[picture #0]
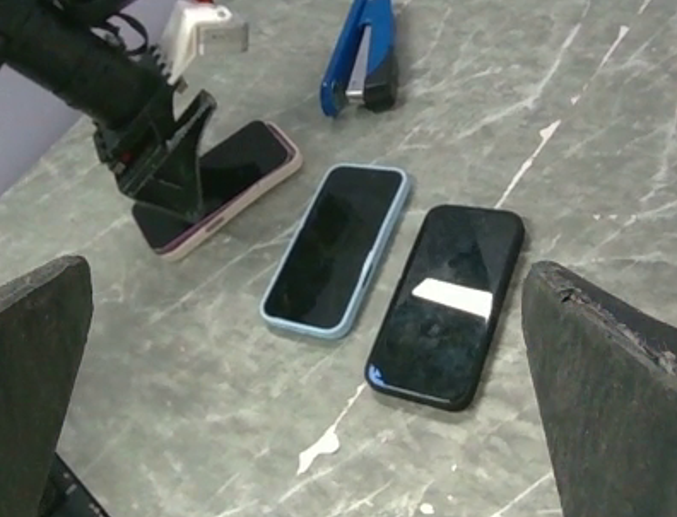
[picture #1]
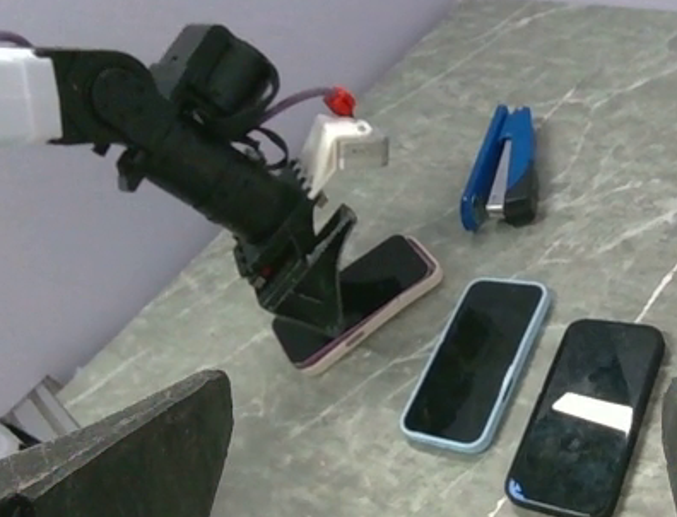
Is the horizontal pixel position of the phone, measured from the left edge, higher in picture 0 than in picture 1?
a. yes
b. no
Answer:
b
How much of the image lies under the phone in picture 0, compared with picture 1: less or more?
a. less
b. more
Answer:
b
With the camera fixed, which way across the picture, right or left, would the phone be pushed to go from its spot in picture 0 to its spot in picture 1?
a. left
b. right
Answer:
b
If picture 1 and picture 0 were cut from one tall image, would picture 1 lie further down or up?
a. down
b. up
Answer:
b
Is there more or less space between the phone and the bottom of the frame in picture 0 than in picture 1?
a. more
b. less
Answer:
a
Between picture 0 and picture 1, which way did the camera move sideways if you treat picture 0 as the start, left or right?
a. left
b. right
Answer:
a
